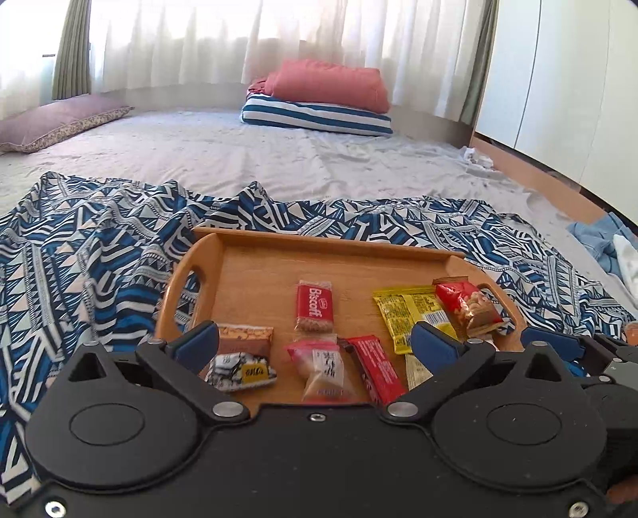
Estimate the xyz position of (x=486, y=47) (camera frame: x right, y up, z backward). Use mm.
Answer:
(986, 1186, -1214)

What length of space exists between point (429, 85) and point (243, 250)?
1.594 m

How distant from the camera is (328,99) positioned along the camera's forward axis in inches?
44.36

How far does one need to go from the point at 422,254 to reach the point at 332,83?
1.011 meters

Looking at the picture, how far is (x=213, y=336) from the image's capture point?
4.89 inches

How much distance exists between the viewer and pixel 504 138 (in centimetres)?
116.0

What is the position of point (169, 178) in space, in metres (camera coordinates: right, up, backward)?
(-0.292, 0.143, -0.524)

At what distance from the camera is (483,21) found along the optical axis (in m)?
1.168

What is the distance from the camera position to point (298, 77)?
3.577ft

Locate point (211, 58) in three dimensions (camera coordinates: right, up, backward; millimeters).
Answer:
(-528, 968, -1196)

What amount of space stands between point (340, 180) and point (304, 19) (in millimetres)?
1139

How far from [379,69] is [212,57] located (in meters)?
0.868

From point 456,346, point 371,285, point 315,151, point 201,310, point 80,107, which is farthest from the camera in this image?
point 80,107

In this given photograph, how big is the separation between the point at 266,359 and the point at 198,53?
5.062 feet

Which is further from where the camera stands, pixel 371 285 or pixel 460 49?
pixel 460 49

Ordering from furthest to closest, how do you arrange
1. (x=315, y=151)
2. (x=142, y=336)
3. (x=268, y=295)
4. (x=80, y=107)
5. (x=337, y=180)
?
(x=80, y=107)
(x=315, y=151)
(x=337, y=180)
(x=268, y=295)
(x=142, y=336)

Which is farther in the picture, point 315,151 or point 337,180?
point 315,151

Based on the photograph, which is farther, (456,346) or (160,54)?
(160,54)

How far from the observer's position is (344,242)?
14.71 inches

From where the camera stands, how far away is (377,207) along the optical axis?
0.536 m

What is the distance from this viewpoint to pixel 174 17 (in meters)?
1.011

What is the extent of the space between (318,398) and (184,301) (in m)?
0.158

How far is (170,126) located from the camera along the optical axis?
0.931 m
